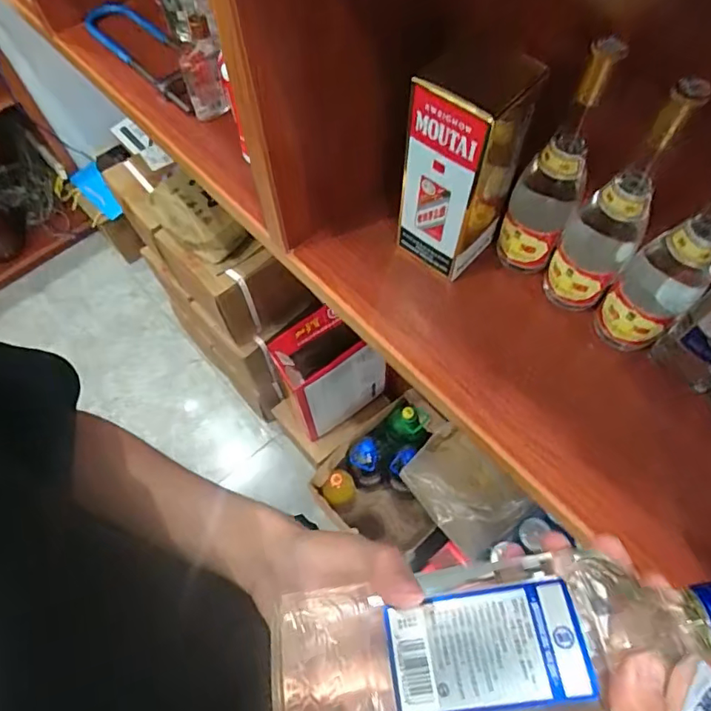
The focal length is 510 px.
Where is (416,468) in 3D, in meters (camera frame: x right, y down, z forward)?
(0.117, 0.216, 0.978)

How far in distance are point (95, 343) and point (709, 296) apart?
1.825m

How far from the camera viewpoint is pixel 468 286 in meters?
0.642

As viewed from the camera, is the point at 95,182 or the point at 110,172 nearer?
the point at 110,172

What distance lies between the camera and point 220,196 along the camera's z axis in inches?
27.71

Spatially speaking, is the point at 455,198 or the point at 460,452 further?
the point at 460,452

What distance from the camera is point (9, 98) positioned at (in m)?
1.504

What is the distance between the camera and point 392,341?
61.9cm

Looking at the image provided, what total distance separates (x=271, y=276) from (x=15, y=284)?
1.312 m

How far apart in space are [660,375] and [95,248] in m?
2.037

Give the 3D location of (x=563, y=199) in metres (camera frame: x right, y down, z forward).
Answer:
(0.226, -0.170, 0.557)

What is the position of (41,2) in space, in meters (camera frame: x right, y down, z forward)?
(-0.597, -0.671, 0.974)

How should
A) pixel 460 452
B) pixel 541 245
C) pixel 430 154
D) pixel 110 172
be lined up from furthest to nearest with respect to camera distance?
pixel 110 172
pixel 460 452
pixel 541 245
pixel 430 154

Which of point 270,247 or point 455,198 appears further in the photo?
point 270,247

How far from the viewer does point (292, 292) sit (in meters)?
1.207

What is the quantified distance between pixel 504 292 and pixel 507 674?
1.550ft

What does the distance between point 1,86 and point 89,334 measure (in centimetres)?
78.4

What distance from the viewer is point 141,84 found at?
2.683 feet

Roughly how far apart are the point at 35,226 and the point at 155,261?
974mm

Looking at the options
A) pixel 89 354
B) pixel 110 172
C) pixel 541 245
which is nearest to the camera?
pixel 541 245

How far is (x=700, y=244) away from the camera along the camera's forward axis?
0.450 metres

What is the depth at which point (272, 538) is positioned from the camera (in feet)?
1.085

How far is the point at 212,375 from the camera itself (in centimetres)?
172.5
